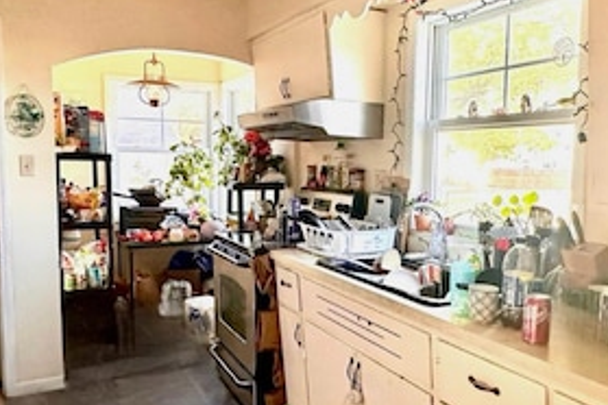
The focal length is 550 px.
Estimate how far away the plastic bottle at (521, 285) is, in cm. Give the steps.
Endpoints: (523, 239), (519, 325)
Physical size ≈ 25.8 cm
Apparent size = √((523 - 519)² + (325 - 239)²) = 86 px
Distance from the camera = focal length · physical size / apparent size = 550 · 25.8 / 86 = 165.0 cm
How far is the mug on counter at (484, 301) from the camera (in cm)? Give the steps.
Endpoints: (484, 283), (484, 324)
Physical size ≈ 12.4 cm
Apparent size = 324 - 283 = 41 px
Distance from the camera = focal length · physical size / apparent size = 550 · 12.4 / 41 = 166.3 cm
